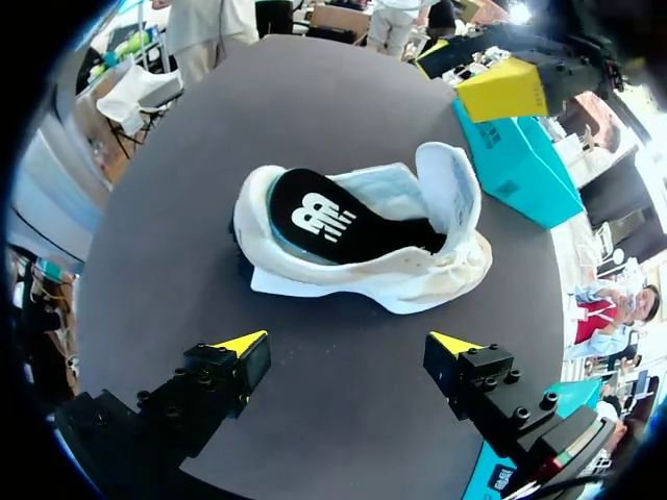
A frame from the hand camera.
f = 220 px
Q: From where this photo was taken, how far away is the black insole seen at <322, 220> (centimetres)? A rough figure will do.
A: roughly 16 centimetres
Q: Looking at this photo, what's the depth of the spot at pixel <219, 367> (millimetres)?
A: roughly 60 millimetres
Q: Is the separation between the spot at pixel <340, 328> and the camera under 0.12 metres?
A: no
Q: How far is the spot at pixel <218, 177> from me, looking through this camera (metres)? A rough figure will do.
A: roughly 0.23 metres
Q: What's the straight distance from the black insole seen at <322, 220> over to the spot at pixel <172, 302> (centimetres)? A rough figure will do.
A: roughly 19 centimetres
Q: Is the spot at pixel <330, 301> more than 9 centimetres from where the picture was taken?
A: yes
